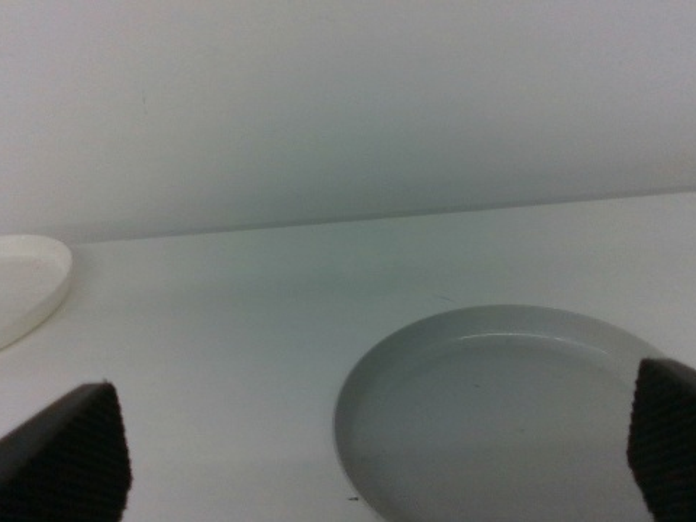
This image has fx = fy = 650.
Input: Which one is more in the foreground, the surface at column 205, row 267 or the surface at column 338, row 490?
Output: The surface at column 338, row 490
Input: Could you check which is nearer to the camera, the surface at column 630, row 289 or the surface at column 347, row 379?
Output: The surface at column 347, row 379
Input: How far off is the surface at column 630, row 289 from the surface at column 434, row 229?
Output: 17.6 cm
